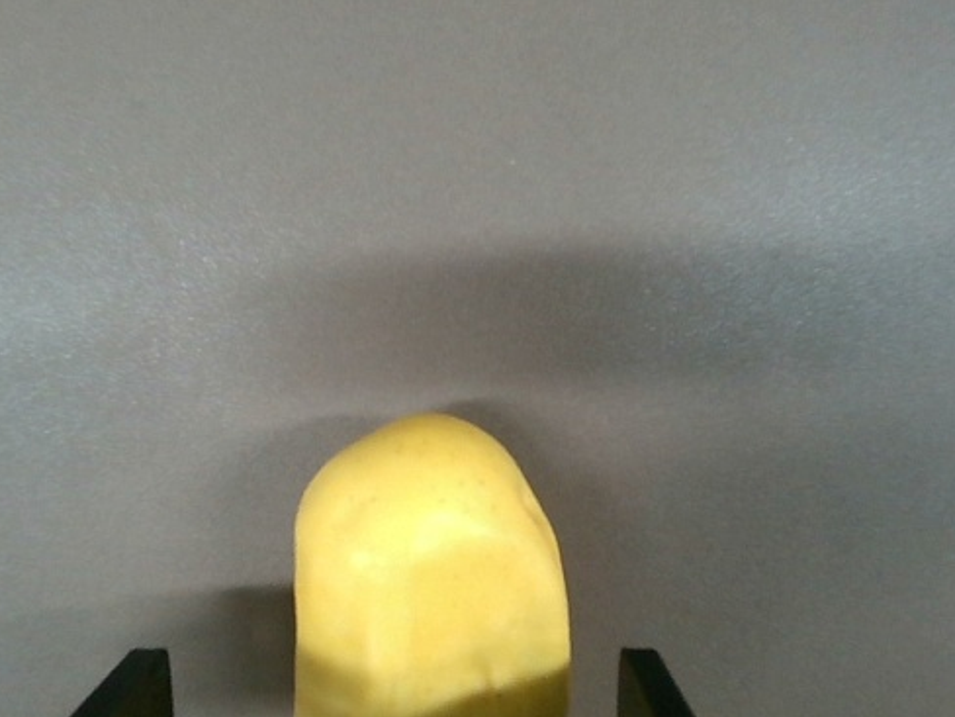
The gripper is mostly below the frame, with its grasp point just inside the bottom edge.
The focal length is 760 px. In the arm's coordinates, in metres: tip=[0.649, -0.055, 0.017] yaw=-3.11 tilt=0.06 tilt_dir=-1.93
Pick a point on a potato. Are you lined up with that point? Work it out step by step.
Potato: at (431, 629)
Where the gripper would land: (396, 698)
Error right in the image ≈ 0.008 m
Error up in the image ≈ 0.028 m
Image right, in the arm's axes = (cos(yaw), sin(yaw)) = (cos(-3.11), sin(-3.11)) = (-1.000, -0.032)
Image up, in the arm's axes = (-sin(yaw), cos(yaw)) = (0.032, -1.000)
Move = error right * image right + error up * image up = 0.008 * (-1.000, -0.032) + 0.028 * (0.032, -1.000) = (-0.007, -0.028) m
New position = tip + move = (0.649, -0.055) + (-0.007, -0.028) = (0.642, -0.083) m
Distance to move = sqrt((-0.007)^2 + (-0.028)^2) = 0.029 m
Lined up (within 0.02 m)? 0.029 >= 0.02, so no
